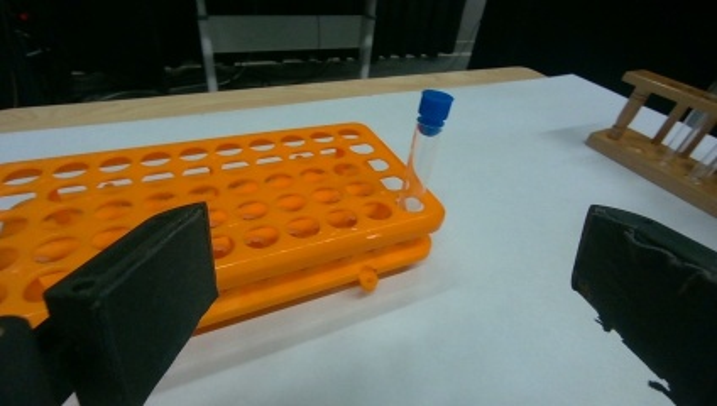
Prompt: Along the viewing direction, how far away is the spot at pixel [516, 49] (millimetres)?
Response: 1322 mm.

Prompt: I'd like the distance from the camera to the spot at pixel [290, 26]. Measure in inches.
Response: I'd estimate 64.8 in.

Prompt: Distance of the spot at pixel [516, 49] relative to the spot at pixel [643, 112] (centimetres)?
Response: It's about 92.1 cm.

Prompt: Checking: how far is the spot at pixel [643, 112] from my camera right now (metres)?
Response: I'd say 0.522 m.

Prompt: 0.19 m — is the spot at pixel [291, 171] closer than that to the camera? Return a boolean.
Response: False

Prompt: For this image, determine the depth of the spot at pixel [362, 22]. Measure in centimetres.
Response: About 174.4 cm from the camera.

